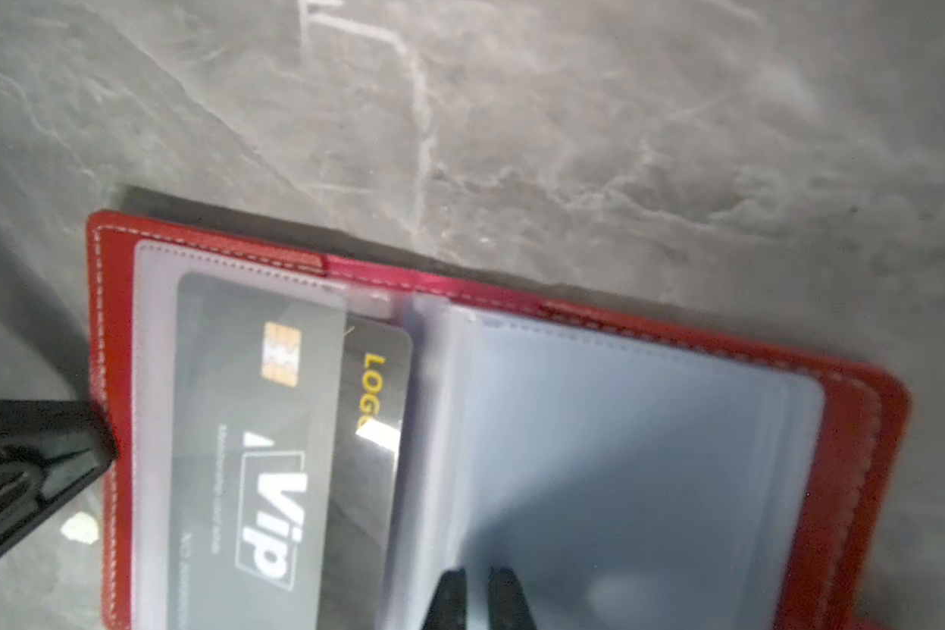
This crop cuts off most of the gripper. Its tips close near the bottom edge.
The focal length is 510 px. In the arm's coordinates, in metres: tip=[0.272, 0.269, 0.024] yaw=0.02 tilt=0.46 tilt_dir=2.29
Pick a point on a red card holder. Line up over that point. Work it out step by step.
Red card holder: at (866, 400)
Where the gripper would land: (483, 558)
Offset right in the image ≈ 0.061 m
Offset up in the image ≈ 0.039 m
Image right, in the arm's axes = (cos(yaw), sin(yaw)) = (cos(0.02), sin(0.02)) = (1.000, 0.020)
Image up, in the arm's axes = (-sin(yaw), cos(yaw)) = (-0.020, 1.000)
Move = offset right · image right + offset up · image up = 0.061 · (1.000, 0.020) + 0.039 · (-0.020, 1.000) = (0.060, 0.040) m
New position = tip + move = (0.272, 0.269) + (0.060, 0.040) = (0.332, 0.309) m
Length of the move = √(0.060² + 0.040²) = 0.072 m
Lined up before the move (within 0.02 m)? 0.072 ≥ 0.02, so no
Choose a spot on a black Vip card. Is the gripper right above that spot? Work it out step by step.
Black Vip card: at (376, 343)
Where the gripper would land: (483, 558)
Offset right in the image ≈ -0.017 m
Offset up in the image ≈ 0.043 m
Image right, in the arm's axes = (cos(yaw), sin(yaw)) = (cos(0.02), sin(0.02)) = (1.000, 0.020)
Image up, in the arm's axes = (-sin(yaw), cos(yaw)) = (-0.020, 1.000)
Move = offset right · image right + offset up · image up = -0.017 · (1.000, 0.020) + 0.043 · (-0.020, 1.000) = (-0.018, 0.043) m
New position = tip + move = (0.272, 0.269) + (-0.018, 0.043) = (0.254, 0.312) m
Length of the move = √((-0.018)² + 0.043²) = 0.047 m
Lined up (within 0.02 m)? 0.047 ≥ 0.02, so no
